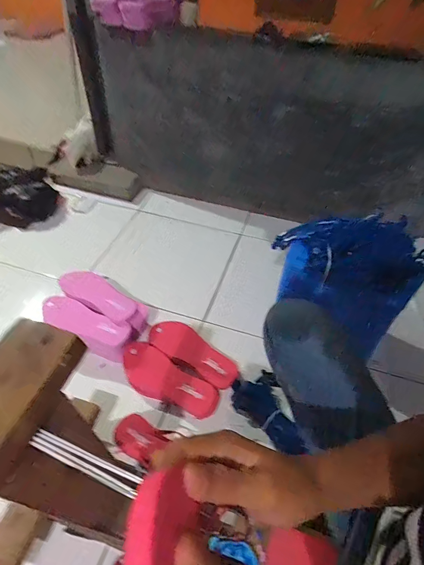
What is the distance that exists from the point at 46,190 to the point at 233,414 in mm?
967

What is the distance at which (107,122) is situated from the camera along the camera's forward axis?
47.35 inches

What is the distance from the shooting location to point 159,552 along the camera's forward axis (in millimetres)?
160

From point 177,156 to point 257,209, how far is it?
34.2 cm

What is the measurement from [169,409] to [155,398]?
4.2cm

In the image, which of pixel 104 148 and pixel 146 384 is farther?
pixel 104 148

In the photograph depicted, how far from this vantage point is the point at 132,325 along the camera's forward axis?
2.661 feet

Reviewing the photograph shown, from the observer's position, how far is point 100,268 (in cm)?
123.5

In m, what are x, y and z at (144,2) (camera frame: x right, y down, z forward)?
(-0.169, -0.708, 0.847)

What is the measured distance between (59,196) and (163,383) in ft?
2.714

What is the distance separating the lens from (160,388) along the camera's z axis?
0.787m

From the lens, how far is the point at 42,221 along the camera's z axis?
117.0 centimetres

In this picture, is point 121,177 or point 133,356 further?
point 121,177

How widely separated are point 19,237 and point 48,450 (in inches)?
44.58

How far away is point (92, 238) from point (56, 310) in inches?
18.34

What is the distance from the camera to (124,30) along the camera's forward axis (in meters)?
0.912

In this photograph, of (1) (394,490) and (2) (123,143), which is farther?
(2) (123,143)

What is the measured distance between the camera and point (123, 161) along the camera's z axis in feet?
4.274

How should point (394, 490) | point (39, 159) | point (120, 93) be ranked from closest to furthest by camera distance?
point (394, 490) → point (120, 93) → point (39, 159)

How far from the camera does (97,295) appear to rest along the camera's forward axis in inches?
33.29

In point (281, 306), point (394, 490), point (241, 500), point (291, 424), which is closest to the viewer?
point (241, 500)

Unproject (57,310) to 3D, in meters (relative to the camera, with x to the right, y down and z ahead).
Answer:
(-0.377, 0.068, 0.819)

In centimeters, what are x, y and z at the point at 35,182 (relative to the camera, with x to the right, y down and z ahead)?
(-60.8, -34.3, 115.5)
